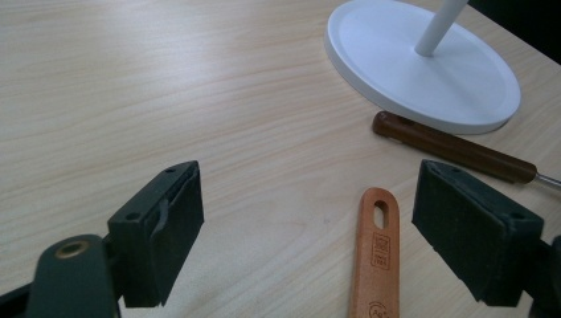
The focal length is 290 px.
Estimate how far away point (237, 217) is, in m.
0.170
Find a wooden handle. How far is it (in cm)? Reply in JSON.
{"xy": [375, 298], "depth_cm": 14.9}
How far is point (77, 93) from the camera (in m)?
0.199
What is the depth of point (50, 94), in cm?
19.5
